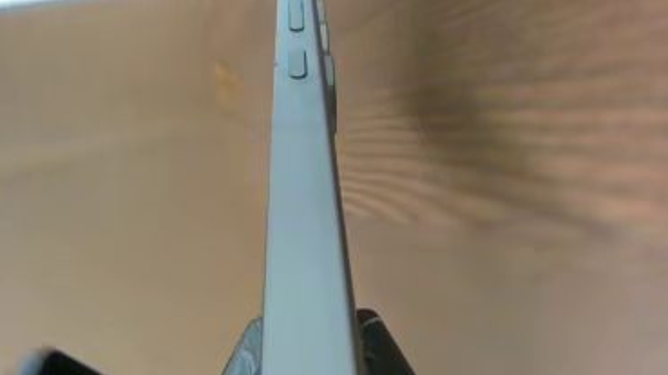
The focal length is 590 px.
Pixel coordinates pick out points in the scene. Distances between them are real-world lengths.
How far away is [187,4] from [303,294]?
831 mm

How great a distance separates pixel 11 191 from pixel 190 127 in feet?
0.832

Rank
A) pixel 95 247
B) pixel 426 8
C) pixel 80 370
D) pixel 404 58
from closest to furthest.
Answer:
pixel 80 370 < pixel 426 8 < pixel 404 58 < pixel 95 247

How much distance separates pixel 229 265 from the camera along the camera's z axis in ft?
2.845

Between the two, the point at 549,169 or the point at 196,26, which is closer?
the point at 549,169

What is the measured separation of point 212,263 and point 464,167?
596mm

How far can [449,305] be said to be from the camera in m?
0.386

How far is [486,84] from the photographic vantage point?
0.295 metres

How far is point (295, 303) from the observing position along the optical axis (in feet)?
0.254

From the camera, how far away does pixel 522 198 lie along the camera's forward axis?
291 millimetres

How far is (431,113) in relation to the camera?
348 mm

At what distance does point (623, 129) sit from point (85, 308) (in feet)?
2.467

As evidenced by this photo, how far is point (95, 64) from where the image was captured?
0.790m

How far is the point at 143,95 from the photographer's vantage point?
815 mm

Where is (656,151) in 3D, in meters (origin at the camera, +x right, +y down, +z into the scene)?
(0.114, -0.013, 0.215)

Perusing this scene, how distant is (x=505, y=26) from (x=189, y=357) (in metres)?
0.725

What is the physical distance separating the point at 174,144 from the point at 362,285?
428mm

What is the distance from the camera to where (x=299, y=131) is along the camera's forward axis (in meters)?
0.104

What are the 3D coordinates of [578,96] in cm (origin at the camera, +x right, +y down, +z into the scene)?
(9.9, -3.7, 24.2)

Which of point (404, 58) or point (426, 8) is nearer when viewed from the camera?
point (426, 8)

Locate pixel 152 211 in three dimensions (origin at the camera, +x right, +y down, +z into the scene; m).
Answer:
(-0.258, 0.033, 0.825)

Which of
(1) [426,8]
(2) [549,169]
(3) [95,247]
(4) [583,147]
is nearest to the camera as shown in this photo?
(4) [583,147]
